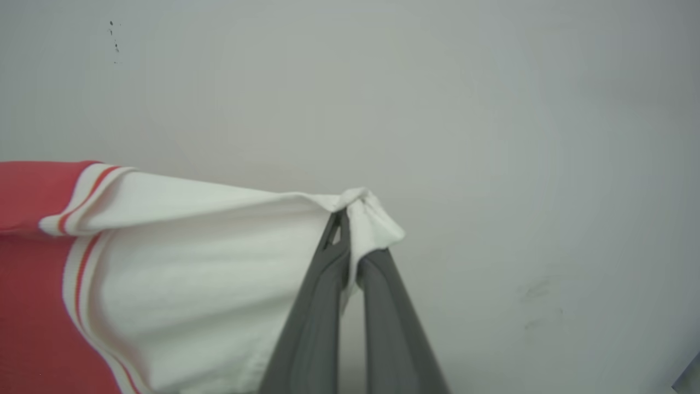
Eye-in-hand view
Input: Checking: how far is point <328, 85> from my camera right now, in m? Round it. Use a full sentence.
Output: From where the picture was taken, point <328, 85> is about 0.38 m away.
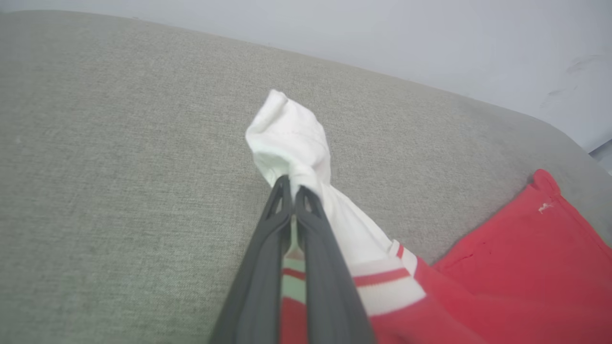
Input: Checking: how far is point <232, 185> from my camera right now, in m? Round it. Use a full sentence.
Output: From where the picture was taken, point <232, 185> is about 0.17 m away.
